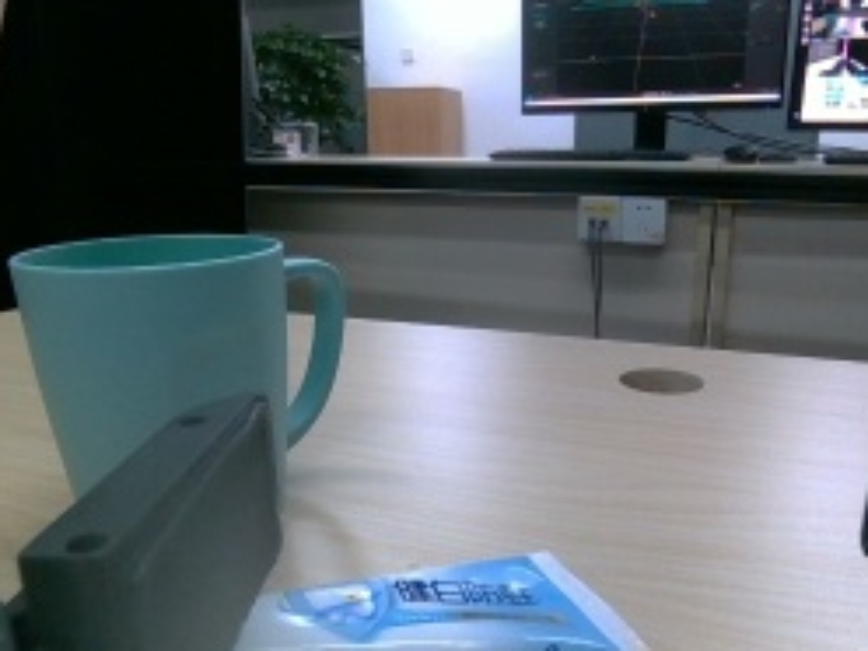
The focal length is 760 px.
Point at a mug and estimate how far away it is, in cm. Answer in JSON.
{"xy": [159, 369], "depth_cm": 23.4}
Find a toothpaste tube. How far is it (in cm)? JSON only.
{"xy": [414, 638], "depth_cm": 18.5}
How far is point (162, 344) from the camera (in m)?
0.232
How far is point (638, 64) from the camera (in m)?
1.721
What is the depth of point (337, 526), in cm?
28.3
